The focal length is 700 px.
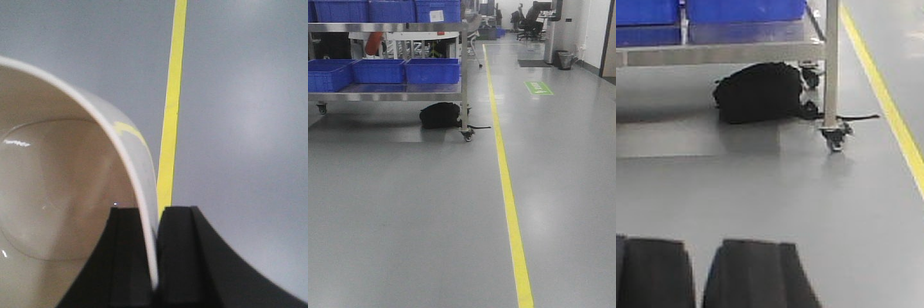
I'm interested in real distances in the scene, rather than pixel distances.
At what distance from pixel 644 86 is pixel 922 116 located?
114.4cm

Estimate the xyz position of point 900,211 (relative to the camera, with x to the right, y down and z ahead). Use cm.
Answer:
(36.2, 16.0, 203.8)

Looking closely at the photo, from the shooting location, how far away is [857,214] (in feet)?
6.61

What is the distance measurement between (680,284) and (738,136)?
241.4cm

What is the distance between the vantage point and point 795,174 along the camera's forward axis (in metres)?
2.24

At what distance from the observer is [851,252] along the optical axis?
1832 mm

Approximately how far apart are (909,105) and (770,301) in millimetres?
2771

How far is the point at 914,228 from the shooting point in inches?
77.00

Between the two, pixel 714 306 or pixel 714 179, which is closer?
pixel 714 306

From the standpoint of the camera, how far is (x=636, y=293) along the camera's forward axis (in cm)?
9.7

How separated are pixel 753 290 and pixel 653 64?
2183mm

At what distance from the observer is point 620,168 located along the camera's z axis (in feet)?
7.41

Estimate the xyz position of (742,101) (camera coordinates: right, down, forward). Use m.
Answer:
(-0.100, -0.196, 2.595)

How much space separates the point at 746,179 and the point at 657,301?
6.870 ft

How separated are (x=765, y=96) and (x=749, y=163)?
39.6cm

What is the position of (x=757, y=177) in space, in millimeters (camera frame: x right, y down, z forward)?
(-37, 73, 2212)

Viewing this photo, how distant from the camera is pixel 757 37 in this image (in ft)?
7.64

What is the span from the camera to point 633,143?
2.44 metres

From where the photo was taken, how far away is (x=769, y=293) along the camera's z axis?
9.8cm
